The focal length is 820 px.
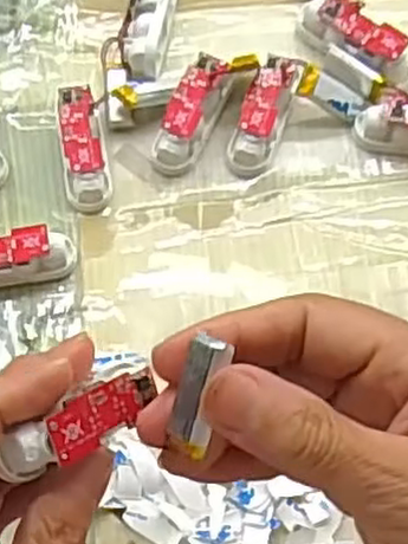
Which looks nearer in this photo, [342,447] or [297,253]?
[342,447]

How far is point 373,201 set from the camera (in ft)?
1.33

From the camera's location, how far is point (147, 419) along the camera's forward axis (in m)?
0.23

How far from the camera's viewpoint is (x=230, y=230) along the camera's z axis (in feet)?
1.29

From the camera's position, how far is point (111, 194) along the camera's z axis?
1.299 ft

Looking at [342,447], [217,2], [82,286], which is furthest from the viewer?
[217,2]

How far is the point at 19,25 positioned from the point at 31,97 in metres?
0.04

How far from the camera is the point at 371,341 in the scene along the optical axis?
0.751ft

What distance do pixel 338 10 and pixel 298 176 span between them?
81 millimetres

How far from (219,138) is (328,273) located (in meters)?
0.08

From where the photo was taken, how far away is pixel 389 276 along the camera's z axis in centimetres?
38.8

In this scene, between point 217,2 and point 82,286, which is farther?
point 217,2

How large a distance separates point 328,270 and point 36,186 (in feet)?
0.47

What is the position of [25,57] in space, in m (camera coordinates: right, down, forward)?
(-0.089, -0.105, 0.425)

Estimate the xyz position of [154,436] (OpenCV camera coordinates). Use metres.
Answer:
(-0.014, 0.047, 0.233)

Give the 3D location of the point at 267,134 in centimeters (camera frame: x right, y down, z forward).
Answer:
(2.8, -6.1, 39.6)

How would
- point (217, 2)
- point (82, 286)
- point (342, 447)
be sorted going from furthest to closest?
point (217, 2) > point (82, 286) > point (342, 447)

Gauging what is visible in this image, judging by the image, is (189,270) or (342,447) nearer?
(342,447)

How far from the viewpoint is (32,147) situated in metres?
0.41

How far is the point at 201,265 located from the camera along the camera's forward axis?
15.15 inches

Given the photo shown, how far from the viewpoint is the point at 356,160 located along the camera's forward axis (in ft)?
1.35

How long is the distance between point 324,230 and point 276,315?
16.8cm

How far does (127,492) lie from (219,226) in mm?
133
